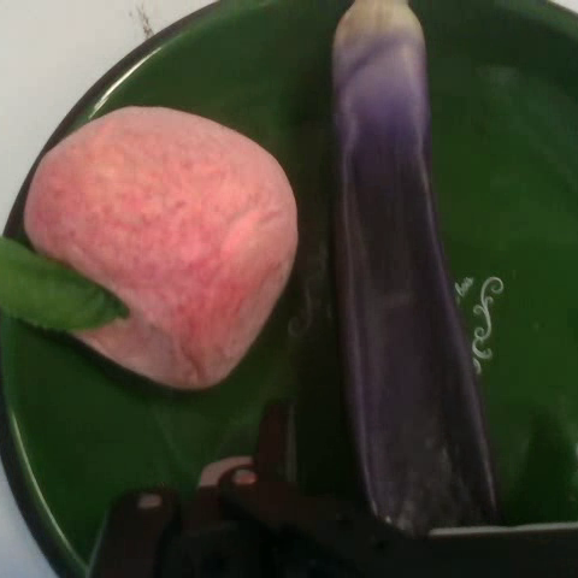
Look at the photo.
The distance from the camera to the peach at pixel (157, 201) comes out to 17.4 centimetres.
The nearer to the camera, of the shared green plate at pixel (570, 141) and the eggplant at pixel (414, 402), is the eggplant.
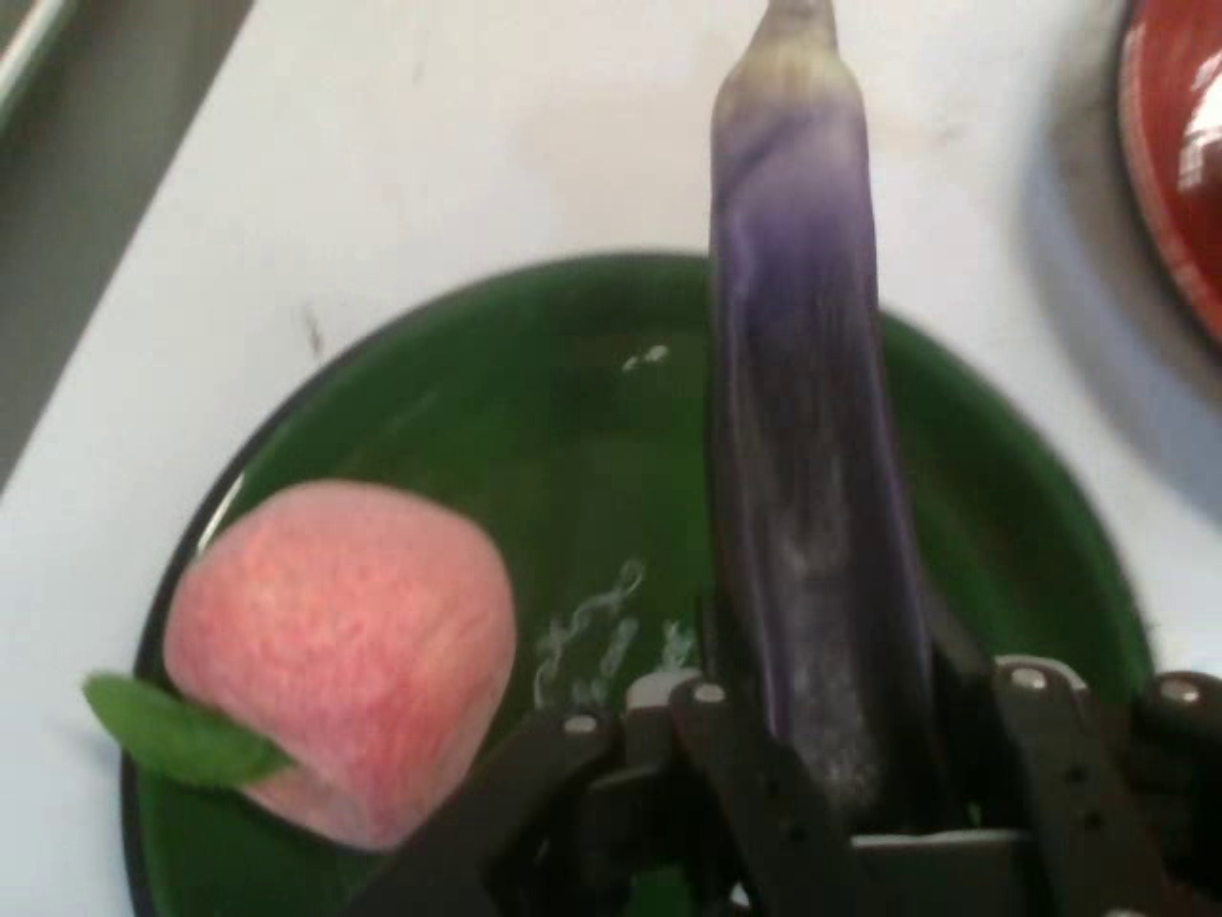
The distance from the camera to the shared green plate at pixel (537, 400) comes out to 30.5 centimetres.
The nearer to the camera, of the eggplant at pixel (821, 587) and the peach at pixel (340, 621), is the eggplant.
